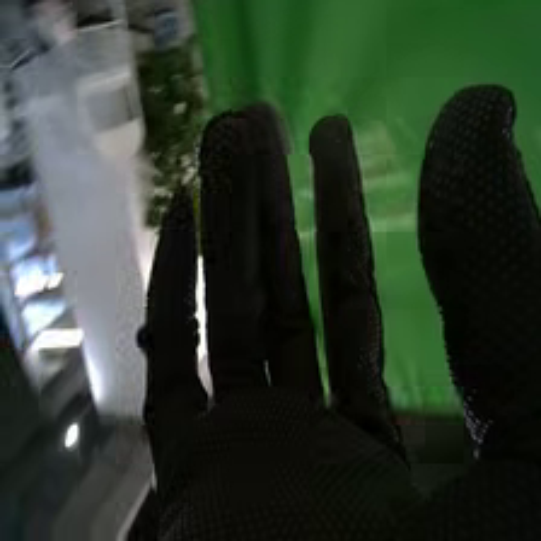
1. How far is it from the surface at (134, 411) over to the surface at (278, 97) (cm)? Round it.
Around 285 centimeters.
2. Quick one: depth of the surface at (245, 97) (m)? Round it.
Around 1.31 meters.
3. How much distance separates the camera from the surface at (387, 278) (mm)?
Around 1280 millimeters.
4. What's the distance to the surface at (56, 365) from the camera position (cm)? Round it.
Around 419 centimeters.
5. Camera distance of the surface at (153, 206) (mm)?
Around 2880 millimeters.
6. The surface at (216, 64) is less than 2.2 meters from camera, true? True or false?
True.
